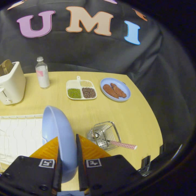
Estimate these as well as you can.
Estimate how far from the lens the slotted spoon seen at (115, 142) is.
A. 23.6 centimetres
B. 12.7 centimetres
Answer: A
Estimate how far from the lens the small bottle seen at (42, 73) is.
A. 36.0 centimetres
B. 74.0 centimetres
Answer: A
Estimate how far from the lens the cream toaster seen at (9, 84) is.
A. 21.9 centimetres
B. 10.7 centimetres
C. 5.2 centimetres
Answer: A
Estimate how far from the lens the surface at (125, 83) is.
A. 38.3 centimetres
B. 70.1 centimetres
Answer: B
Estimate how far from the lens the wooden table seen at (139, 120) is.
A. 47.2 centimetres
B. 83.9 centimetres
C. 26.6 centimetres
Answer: A
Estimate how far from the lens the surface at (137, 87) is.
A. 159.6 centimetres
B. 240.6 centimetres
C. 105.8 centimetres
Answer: C
